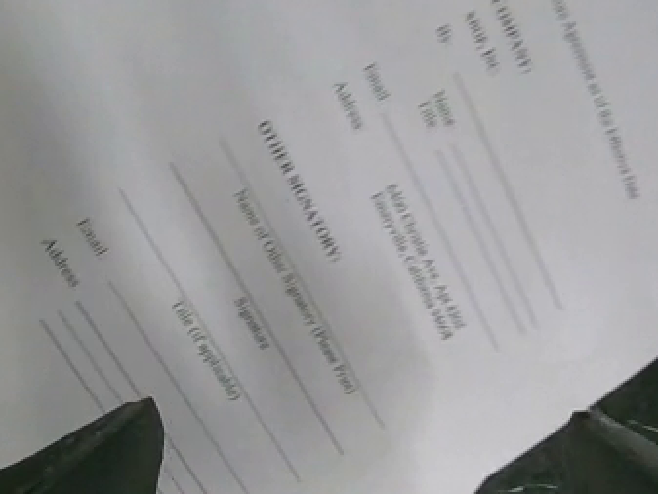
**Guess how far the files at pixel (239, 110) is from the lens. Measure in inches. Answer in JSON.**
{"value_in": 7.4}

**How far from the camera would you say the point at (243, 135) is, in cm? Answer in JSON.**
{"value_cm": 18.8}

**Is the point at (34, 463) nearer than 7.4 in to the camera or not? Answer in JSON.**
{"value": true}

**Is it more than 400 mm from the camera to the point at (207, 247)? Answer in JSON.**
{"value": false}

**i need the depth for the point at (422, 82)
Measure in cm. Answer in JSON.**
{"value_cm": 19.9}

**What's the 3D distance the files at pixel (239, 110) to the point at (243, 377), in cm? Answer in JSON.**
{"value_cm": 6.5}

